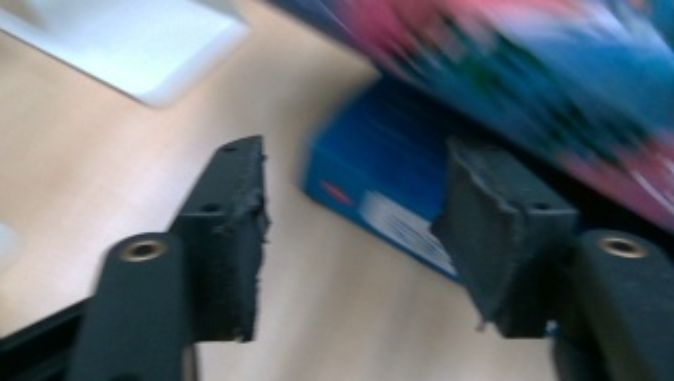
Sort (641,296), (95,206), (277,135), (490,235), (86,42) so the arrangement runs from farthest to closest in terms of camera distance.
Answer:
1. (86,42)
2. (277,135)
3. (95,206)
4. (490,235)
5. (641,296)

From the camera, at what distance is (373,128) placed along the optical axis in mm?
193

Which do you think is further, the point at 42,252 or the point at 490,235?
the point at 42,252

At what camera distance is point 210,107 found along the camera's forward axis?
0.24m

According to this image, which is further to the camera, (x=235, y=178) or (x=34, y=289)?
(x=34, y=289)

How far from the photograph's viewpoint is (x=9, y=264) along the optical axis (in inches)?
7.09

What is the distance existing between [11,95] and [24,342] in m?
0.22

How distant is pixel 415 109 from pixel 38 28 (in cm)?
22.6

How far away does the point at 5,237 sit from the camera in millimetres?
185

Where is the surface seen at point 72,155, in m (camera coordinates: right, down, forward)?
(-0.126, -0.016, 0.213)

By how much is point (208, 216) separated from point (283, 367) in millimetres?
110

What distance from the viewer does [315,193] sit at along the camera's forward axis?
7.92 inches

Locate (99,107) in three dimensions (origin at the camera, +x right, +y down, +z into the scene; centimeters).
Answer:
(-12.3, -4.3, 23.1)

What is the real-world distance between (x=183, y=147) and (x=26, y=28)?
0.443 feet

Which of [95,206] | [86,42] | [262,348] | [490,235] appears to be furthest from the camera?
[86,42]

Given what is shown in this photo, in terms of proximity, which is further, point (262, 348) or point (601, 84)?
point (262, 348)

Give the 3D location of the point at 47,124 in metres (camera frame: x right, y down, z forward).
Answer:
(-0.145, -0.033, 0.222)

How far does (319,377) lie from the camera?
0.17 m

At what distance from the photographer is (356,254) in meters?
0.20

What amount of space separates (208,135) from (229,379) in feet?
0.39

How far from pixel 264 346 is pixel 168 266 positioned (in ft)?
0.37

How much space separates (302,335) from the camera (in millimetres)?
174

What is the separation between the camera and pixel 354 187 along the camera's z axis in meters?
0.19
